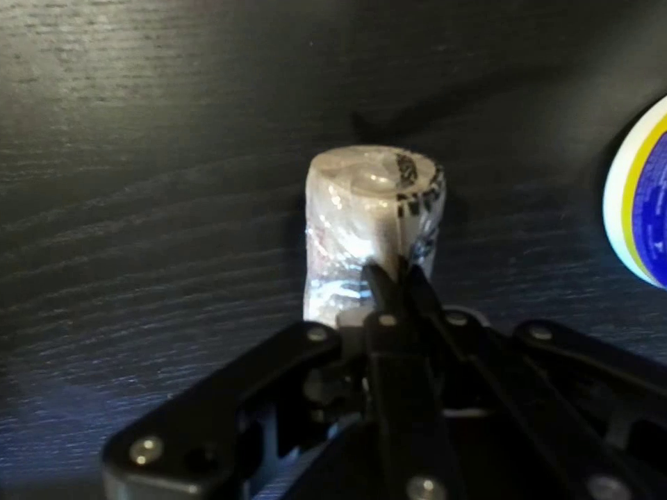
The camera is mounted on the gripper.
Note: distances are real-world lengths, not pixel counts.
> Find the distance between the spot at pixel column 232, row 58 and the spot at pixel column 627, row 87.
7.2 in
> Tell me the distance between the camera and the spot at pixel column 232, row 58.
8.8 in
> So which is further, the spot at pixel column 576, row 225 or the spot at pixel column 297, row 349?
the spot at pixel column 576, row 225
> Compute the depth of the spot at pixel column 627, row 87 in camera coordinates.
9.6 in
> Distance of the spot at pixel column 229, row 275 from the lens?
9.8 in
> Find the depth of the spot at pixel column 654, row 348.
11.1 in
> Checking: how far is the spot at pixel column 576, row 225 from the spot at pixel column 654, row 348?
3.4 in
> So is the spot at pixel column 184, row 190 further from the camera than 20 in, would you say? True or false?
false
